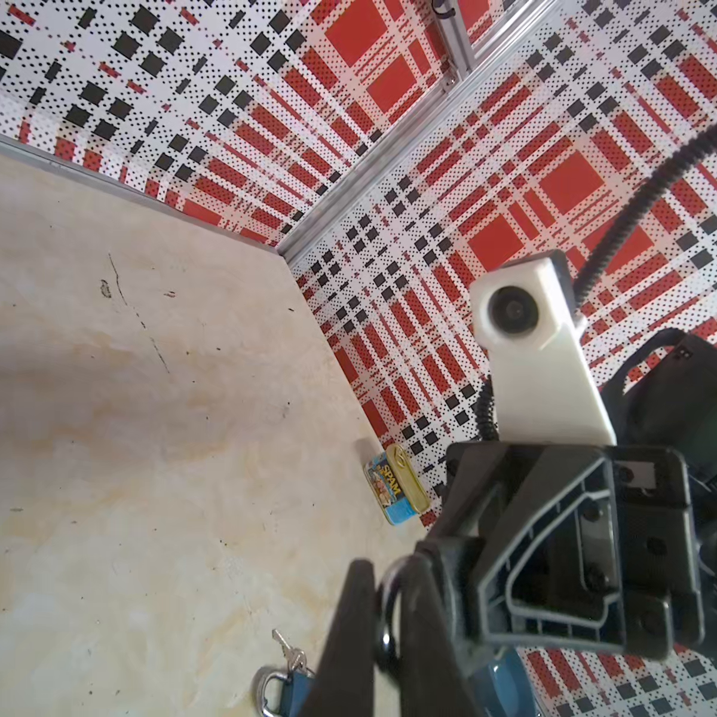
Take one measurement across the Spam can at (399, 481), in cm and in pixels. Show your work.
Actual size: about 6.6 cm
Edge pixels: (374, 494), (415, 474)
Apparent size = sqrt((415 - 374)^2 + (494 - 474)^2) = 46 px
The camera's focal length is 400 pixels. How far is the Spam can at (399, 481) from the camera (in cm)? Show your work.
Distance = focal length * actual size / apparent size = 400 * 6.6 / 46 = 57.4 cm
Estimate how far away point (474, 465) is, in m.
0.166
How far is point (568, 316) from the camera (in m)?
0.169
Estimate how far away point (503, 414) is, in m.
0.197
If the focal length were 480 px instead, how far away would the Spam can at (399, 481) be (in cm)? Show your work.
Distance = focal length * actual size / apparent size = 480 * 6.6 / 46 = 68.9 cm
